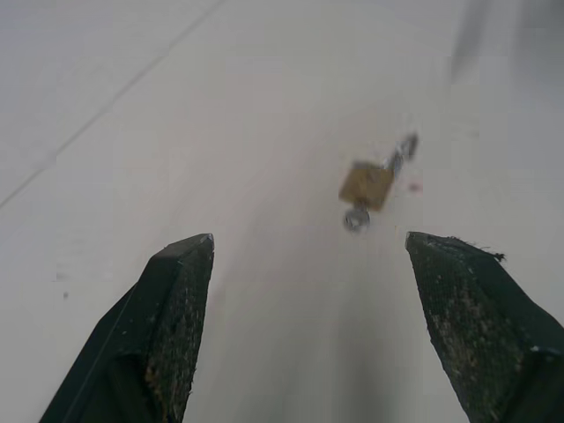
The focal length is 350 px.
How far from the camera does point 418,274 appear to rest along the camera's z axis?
9.7 centimetres

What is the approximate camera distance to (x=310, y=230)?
18.5cm

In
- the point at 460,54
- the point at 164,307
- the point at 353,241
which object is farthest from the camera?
the point at 460,54

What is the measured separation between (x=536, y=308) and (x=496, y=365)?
0.042 feet

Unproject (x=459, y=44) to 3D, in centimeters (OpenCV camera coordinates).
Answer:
(13.2, -12.5, 25.5)

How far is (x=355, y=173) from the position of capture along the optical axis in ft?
0.666

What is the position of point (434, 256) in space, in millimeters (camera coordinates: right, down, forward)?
(38, 11, 86)

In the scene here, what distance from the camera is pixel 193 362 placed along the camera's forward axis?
0.264ft

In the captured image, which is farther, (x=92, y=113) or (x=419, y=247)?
(x=92, y=113)

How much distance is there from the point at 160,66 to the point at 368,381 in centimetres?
27.5

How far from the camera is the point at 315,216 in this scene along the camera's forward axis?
190mm

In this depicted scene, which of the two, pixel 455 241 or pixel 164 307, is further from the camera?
pixel 455 241

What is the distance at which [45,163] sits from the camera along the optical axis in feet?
0.773

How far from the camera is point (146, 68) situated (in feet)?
0.939

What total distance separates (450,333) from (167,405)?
62 mm

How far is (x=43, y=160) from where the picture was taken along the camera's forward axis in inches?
9.32

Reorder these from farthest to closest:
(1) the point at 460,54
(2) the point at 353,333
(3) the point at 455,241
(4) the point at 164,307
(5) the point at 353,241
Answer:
1. (1) the point at 460,54
2. (5) the point at 353,241
3. (2) the point at 353,333
4. (3) the point at 455,241
5. (4) the point at 164,307

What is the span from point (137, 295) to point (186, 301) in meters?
0.012

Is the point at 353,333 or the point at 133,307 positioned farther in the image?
the point at 353,333

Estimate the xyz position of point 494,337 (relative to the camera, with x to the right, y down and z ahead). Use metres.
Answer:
(0.039, 0.023, 0.063)

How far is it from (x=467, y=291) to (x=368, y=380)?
7.7cm

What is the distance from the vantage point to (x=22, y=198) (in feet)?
0.721
